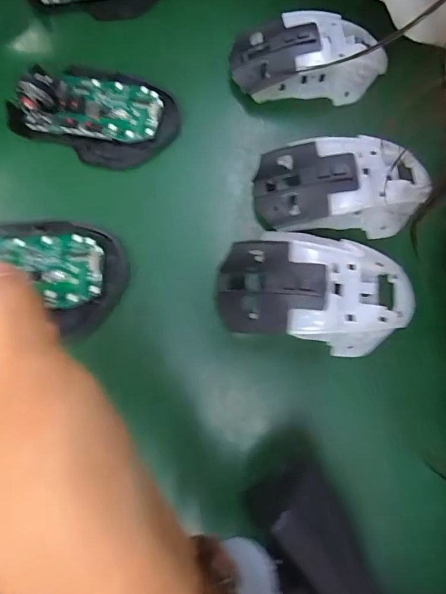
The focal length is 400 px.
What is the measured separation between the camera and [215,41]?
32.4 centimetres

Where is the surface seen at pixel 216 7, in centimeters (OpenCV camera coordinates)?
(-0.6, -24.7, 30.2)

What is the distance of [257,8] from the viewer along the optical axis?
30.3 cm

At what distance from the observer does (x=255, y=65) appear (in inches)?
10.03

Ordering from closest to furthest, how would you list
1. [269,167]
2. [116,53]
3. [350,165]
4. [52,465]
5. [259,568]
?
[52,465] → [259,568] → [350,165] → [269,167] → [116,53]

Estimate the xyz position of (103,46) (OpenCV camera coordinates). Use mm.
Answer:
(-101, -213, 312)

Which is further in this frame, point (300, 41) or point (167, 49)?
point (167, 49)

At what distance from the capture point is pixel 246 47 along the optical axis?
0.853ft

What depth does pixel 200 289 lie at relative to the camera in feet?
1.482

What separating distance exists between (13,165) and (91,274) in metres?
0.210

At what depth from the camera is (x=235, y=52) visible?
26.0cm

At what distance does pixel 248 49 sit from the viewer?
257mm

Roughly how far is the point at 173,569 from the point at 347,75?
0.280 m

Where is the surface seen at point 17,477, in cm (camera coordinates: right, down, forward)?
(-5.0, 4.2, 11.4)

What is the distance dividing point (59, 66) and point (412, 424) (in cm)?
38.5

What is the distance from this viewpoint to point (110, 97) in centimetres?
26.9

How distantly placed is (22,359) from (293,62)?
23.7cm

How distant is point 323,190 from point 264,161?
48 millimetres

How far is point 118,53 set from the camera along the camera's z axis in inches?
12.54

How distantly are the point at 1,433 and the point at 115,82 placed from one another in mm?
244

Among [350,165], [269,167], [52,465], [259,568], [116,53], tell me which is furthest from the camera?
[116,53]

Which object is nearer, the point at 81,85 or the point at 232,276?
the point at 232,276

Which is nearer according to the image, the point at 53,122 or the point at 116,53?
the point at 53,122
